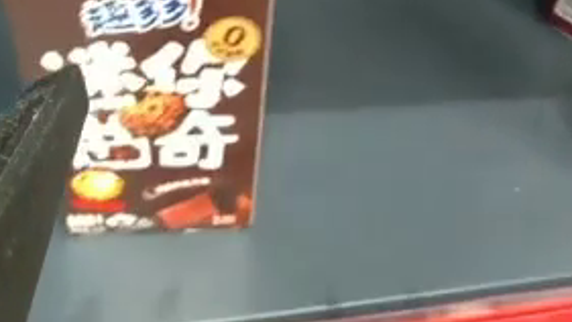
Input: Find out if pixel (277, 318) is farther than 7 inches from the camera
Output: Yes.
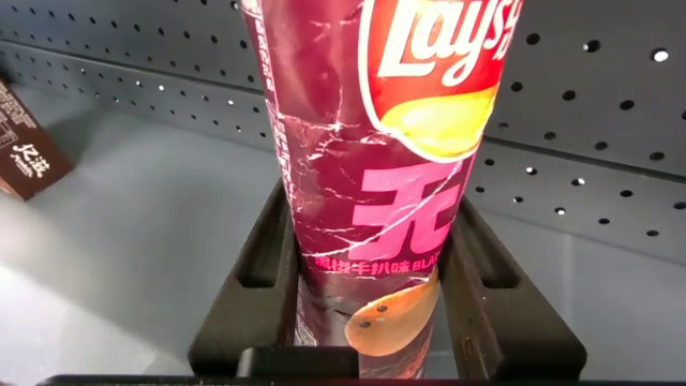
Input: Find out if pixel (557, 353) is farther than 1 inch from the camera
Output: Yes.
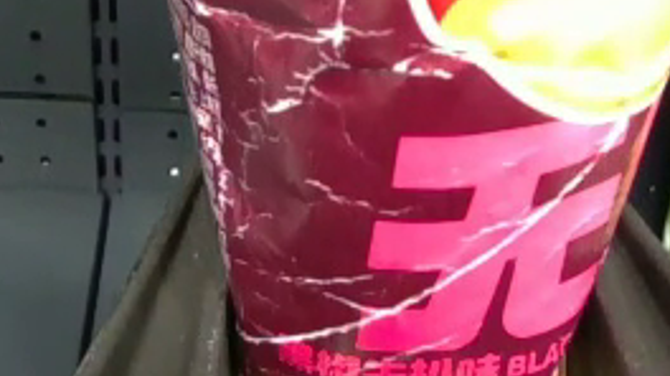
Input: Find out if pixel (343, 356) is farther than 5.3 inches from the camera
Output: No.
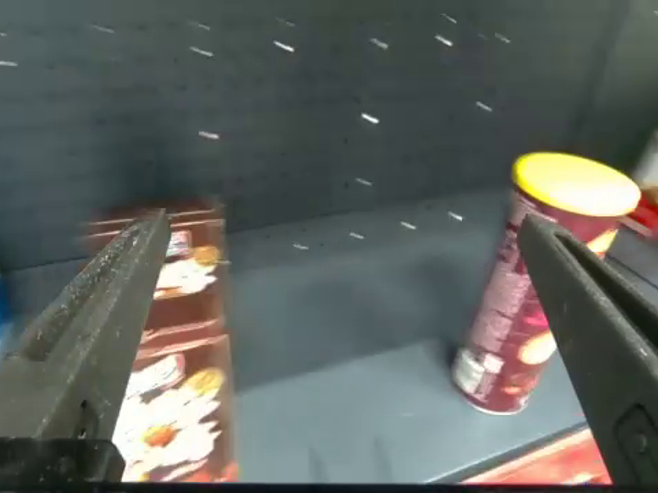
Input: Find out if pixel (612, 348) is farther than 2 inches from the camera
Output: Yes.
